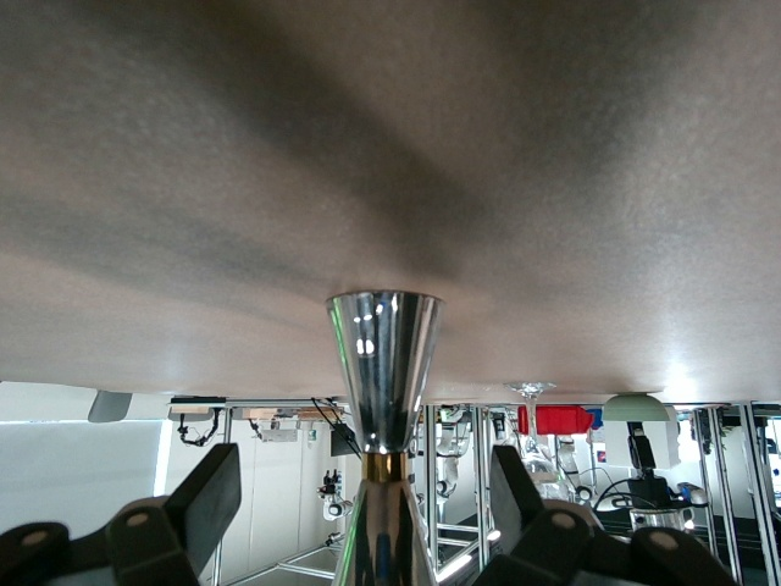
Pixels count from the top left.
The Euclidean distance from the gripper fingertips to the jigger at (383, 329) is 5.7 centimeters.
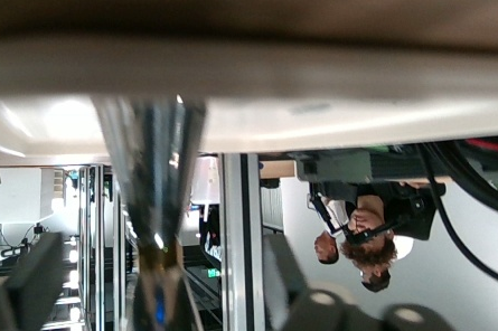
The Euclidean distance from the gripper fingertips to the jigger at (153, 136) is 7.5 centimeters.
